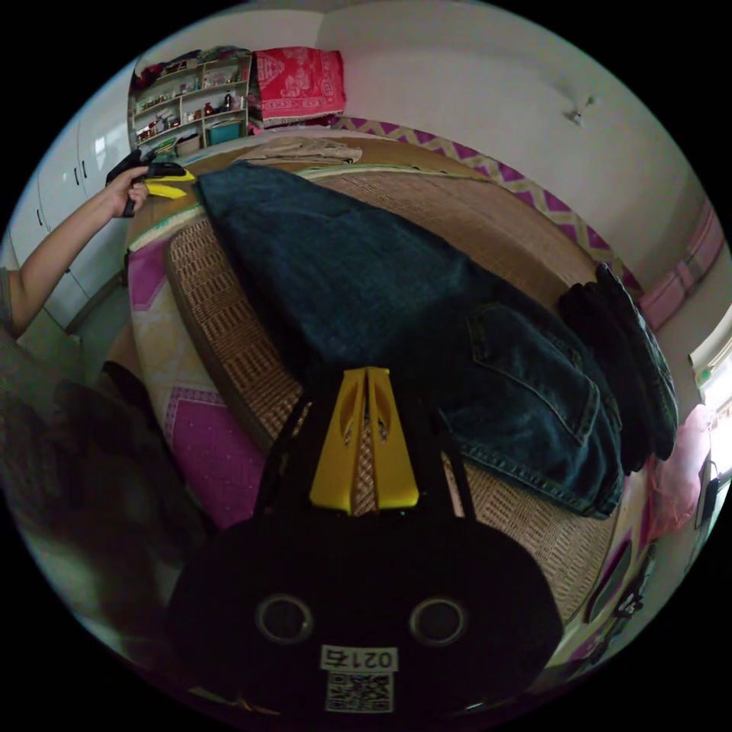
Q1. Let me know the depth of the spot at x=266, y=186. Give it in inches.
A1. 12.3

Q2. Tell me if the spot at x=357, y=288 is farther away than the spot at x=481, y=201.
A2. no

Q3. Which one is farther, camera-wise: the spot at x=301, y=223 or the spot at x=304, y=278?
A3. spot at x=301, y=223

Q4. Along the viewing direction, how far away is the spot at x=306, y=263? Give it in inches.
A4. 8.8

